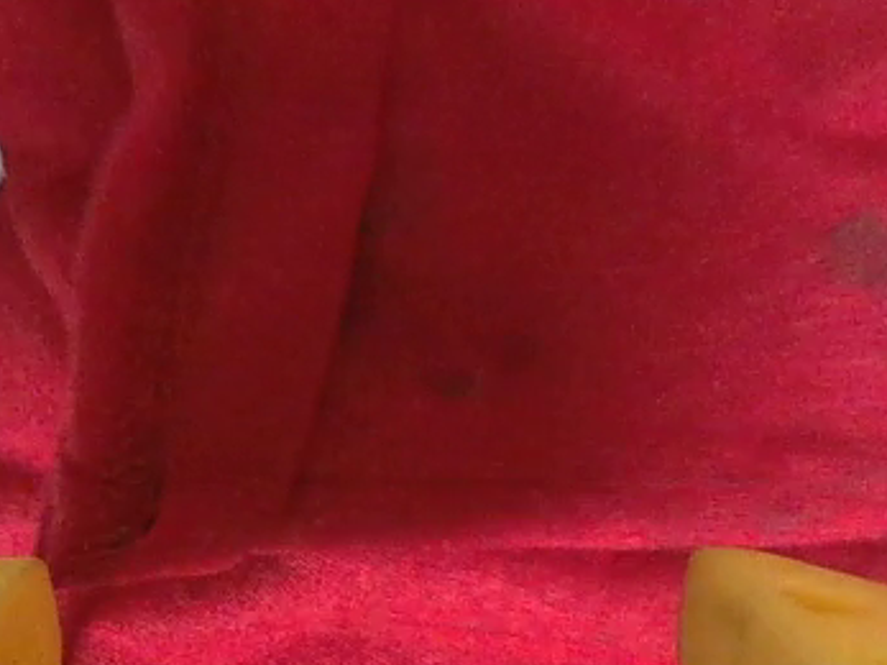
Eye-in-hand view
| the red cloth @ x=558, y=67 vert. offset from the tool axis, wrist cam | 3.6 centimeters up |
| the red cloth @ x=558, y=67 horizontal side vs hand | right |
| remaining fingertip advance to the red cloth @ x=558, y=67 | 5.3 centimeters |
